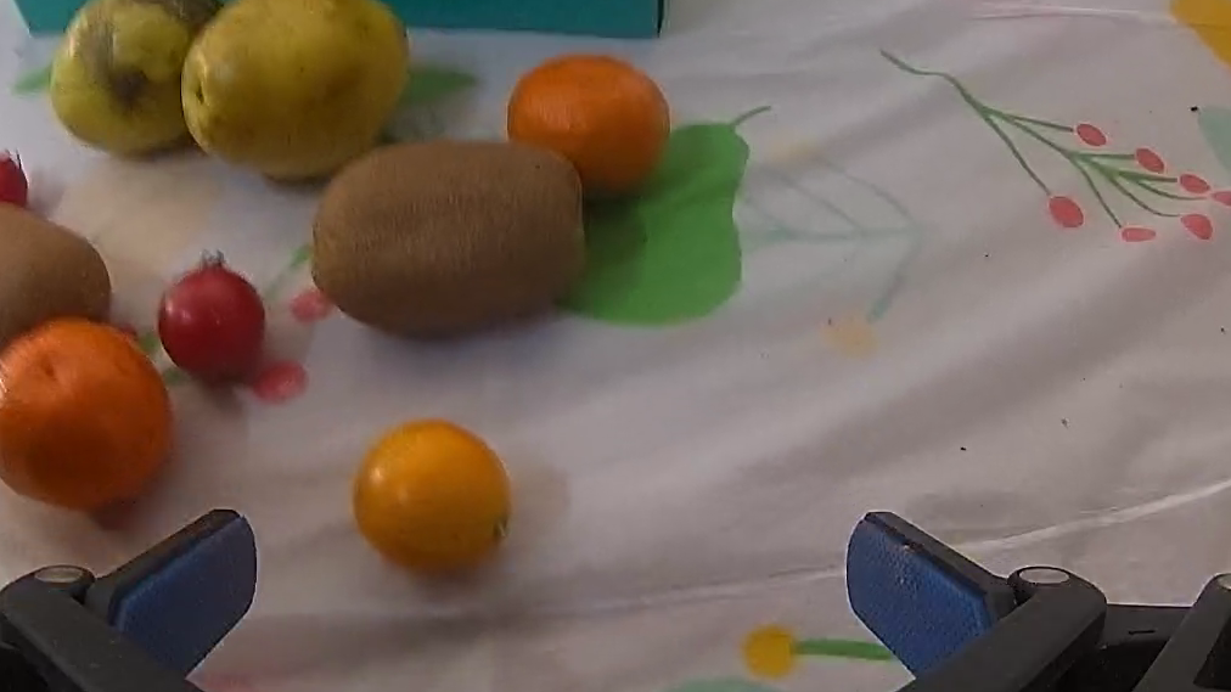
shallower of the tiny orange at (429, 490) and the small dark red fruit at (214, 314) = The tiny orange
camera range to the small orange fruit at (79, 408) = 0.18 m
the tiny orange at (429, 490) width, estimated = 0.03 m
